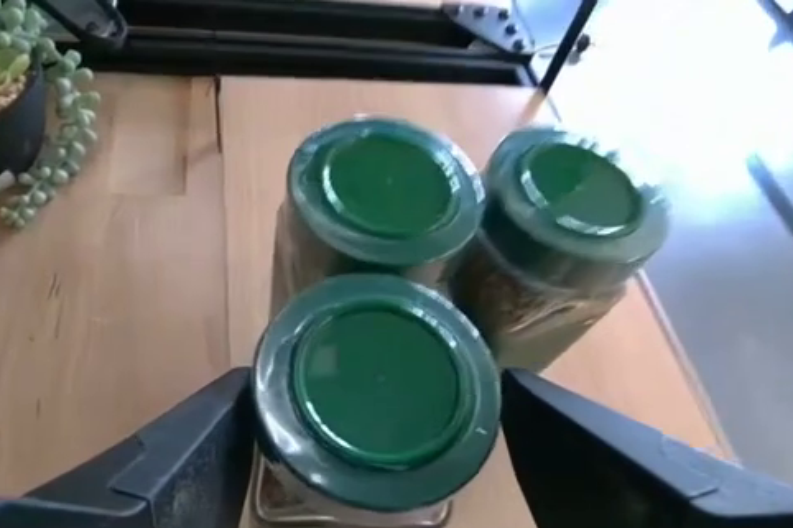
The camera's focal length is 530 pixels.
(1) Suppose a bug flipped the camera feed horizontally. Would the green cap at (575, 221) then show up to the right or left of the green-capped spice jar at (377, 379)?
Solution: left
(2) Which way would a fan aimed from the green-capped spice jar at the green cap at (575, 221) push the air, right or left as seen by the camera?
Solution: right
